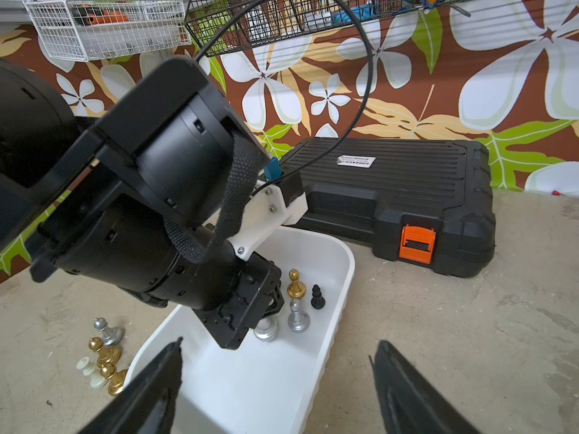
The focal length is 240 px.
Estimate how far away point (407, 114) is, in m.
0.493
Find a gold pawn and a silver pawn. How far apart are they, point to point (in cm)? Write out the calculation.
Gold pawn: pixel (295, 290), depth ≈ 32.1 cm
Silver pawn: pixel (112, 333), depth ≈ 32.1 cm
Offset in the image plane ≈ 24.7 cm
Depth offset = 32.1 - 32.1 = 0.0 cm
Distance = sqrt(offset in the image plane^2 + depth offset^2) = sqrt(24.7^2 + 0.0^2) = 24.7 cm
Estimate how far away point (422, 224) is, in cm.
29.9
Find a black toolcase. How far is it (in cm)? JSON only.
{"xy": [411, 205], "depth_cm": 31.7}
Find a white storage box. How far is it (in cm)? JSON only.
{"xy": [250, 387], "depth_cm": 25.0}
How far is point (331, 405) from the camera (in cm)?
22.8
